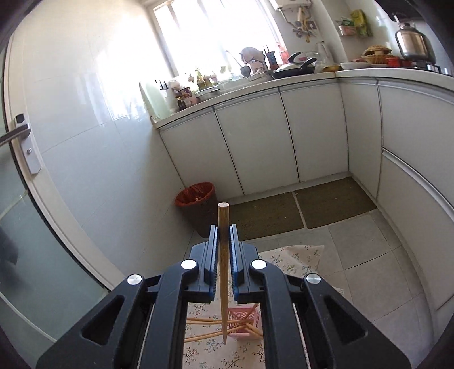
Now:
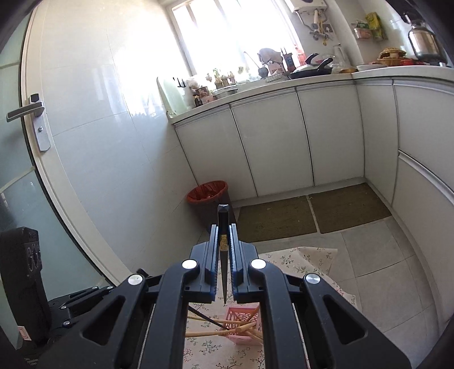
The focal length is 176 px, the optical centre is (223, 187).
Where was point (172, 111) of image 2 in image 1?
[156, 116]
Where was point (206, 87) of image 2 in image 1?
[188, 88]
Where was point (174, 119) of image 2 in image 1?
[158, 124]
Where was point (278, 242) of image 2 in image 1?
[267, 240]
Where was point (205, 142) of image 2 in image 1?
[190, 145]
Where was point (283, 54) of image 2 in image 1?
[265, 52]
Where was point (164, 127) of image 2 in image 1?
[149, 132]
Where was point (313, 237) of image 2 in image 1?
[300, 233]
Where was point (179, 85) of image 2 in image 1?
[162, 87]
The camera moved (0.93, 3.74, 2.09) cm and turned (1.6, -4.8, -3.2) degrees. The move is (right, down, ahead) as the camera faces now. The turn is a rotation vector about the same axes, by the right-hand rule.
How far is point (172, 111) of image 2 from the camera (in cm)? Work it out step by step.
In image 1: (156, 116)
Lens distortion: too large to triangulate
Estimated depth ≈ 104.5 cm
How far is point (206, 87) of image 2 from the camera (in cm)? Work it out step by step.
In image 1: (188, 88)
Lens distortion: too large to triangulate
Estimated depth ≈ 142.0 cm
